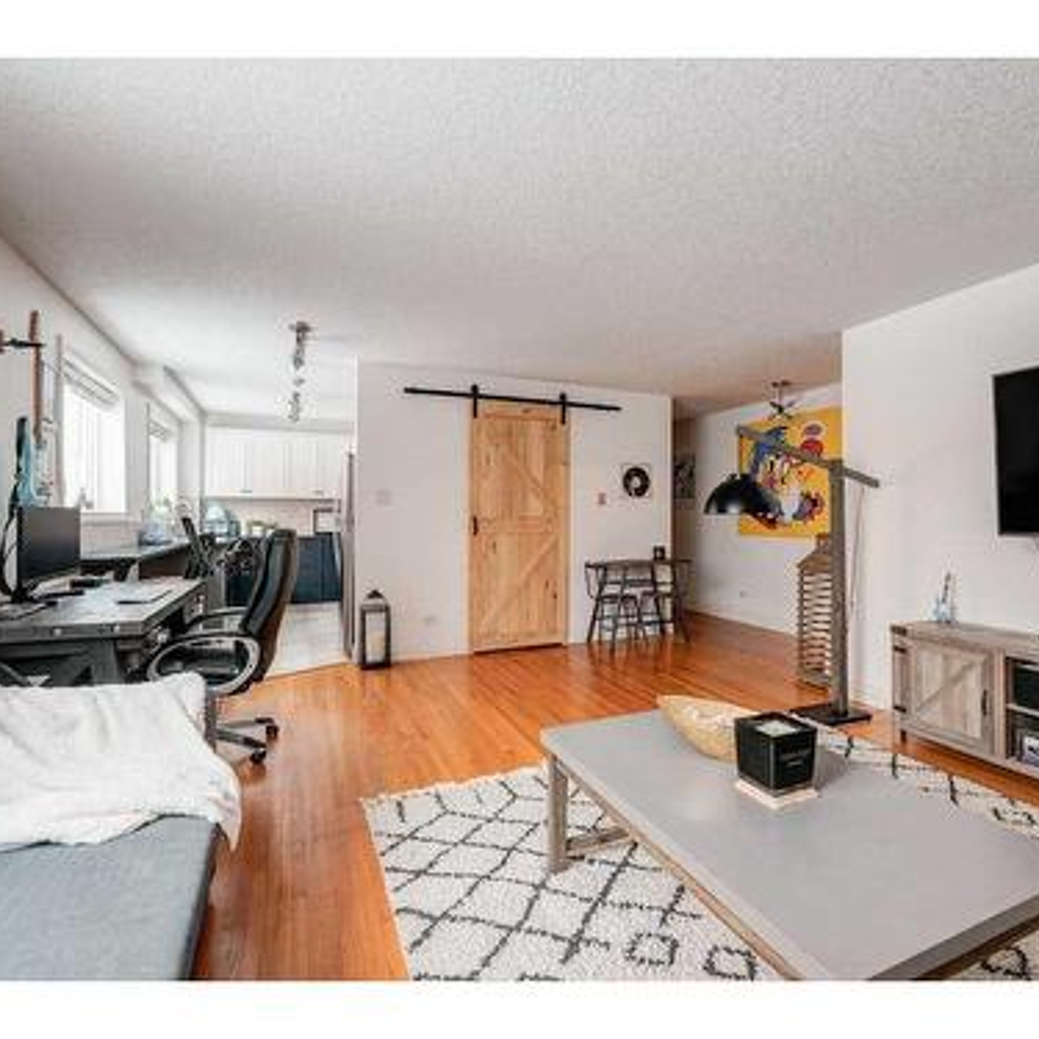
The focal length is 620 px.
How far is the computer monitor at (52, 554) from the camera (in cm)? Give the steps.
Endpoints: (33, 504), (33, 592)
True size ≈ 36.3 cm
Apparent size = 592 - 504 = 88 px
Distance from the camera = focal length * true size / apparent size = 620 * 36.3 / 88 = 255.8 cm
